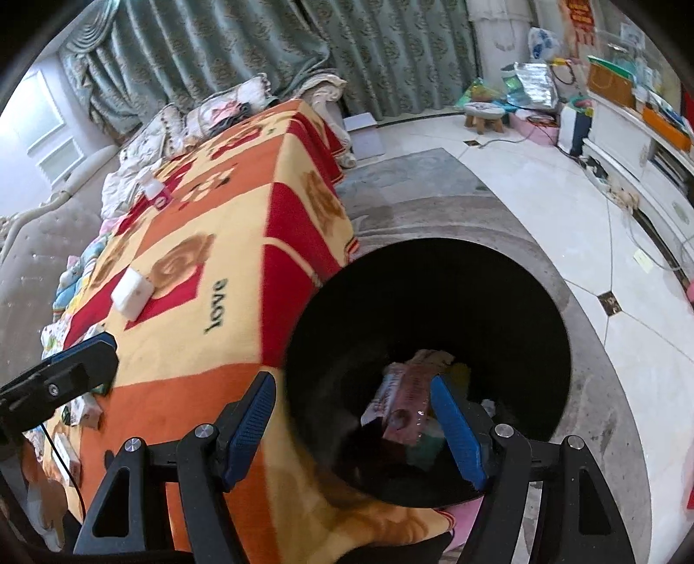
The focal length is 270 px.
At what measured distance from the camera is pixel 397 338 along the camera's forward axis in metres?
0.302

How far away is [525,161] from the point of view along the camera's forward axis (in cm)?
99.1

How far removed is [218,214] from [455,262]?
32.0cm

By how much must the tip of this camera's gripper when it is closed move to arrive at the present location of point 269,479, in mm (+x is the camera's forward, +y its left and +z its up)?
(8, 51, -70)

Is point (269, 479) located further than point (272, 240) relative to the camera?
No

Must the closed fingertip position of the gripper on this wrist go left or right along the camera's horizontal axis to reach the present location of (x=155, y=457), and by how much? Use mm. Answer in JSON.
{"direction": "left", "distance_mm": 65}

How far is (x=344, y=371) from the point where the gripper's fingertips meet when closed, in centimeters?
13.2

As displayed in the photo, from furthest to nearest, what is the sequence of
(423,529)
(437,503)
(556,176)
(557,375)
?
(556,176), (423,529), (557,375), (437,503)

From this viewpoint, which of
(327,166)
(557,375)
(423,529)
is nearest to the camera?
(557,375)

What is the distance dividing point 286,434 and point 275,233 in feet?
0.668

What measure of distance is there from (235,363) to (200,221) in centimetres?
27.4

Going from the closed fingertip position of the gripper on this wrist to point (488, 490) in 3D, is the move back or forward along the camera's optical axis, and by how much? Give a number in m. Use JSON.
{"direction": "back", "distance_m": 0.076}

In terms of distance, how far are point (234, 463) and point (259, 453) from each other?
0.308 feet

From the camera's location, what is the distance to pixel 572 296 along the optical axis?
0.597 m

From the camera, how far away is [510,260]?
0.589 ft

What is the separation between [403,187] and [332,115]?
550mm

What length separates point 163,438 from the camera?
0.539 ft

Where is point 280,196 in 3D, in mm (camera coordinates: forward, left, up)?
(321, 90, 147)

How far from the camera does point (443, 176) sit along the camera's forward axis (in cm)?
104.3

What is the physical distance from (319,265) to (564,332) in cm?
29.0

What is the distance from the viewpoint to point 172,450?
66mm

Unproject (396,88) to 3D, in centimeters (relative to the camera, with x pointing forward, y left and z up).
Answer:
(147.8, -35.4, 165.1)

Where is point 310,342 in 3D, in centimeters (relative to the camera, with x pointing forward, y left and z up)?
(21.3, 3.1, -2.7)

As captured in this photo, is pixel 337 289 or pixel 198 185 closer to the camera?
pixel 337 289

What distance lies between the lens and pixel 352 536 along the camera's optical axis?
0.146m

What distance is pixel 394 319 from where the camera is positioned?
0.913 ft

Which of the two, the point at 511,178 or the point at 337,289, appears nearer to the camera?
the point at 337,289
